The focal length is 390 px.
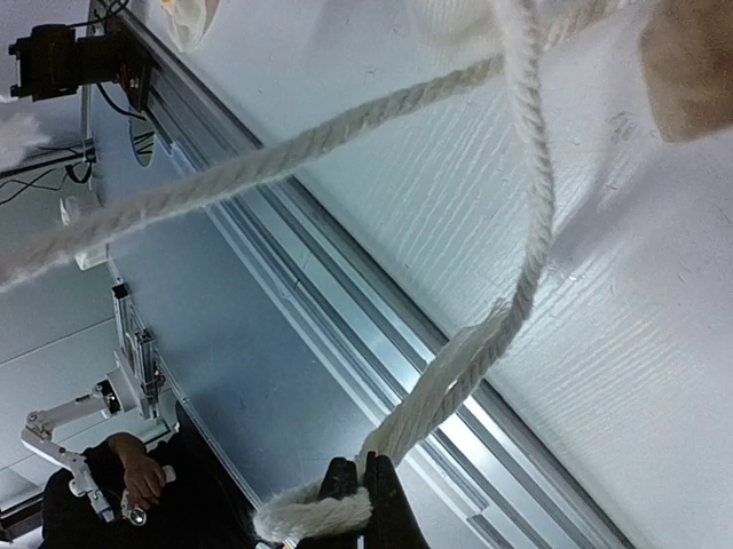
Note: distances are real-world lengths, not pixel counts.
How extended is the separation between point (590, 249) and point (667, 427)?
0.098 meters

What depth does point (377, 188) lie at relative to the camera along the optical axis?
21.8 cm

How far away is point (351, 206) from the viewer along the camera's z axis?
0.236 metres

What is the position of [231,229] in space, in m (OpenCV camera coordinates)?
(-0.105, -0.039, 0.314)

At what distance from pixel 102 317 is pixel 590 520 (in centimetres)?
176.9

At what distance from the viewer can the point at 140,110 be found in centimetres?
38.8

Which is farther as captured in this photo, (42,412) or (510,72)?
(42,412)

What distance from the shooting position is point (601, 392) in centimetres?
16.1

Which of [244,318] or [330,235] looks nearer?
[330,235]

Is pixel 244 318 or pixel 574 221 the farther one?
pixel 244 318

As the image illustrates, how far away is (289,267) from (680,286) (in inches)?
9.43

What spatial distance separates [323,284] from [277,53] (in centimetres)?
16.3

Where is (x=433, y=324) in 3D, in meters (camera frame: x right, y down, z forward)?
(0.043, 0.028, 0.222)

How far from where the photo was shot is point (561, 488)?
183mm

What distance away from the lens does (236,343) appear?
38.7cm

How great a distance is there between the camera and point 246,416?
17.28 inches

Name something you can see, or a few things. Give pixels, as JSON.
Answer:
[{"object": "white cord", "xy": [458, 366]}]

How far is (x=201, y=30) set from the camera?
280 millimetres
